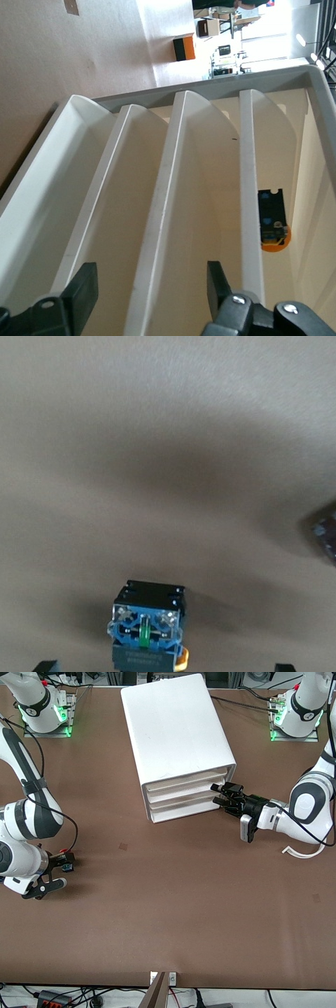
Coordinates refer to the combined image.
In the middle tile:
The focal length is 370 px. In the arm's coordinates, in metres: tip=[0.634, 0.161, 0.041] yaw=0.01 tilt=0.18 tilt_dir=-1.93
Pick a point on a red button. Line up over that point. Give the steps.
Red button: pixel (144, 663)
Spot straight below the gripper: (174, 648)
Gap right in the picture: about -0.015 m
Gap up in the picture: about -0.008 m
Picture right, in the arm's axes = (cos(yaw), sin(yaw)) = (cos(0.01), sin(0.01)) = (1.000, 0.010)
Picture up, in the arm's axes = (-sin(yaw), cos(yaw)) = (-0.010, 1.000)
Move = gap right * picture right + gap up * picture up = -0.015 * (1.000, 0.010) + (-0.008) * (-0.010, 1.000) = (-0.015, -0.008) m
Goal = tip + move = (0.634, 0.161) + (-0.015, -0.008) = (0.619, 0.153) m
Length of the move = sqrt((-0.015)^2 + (-0.008)^2) = 0.017 m
Lined up already (within 0.02 m)? 0.017 < 0.02, so yes
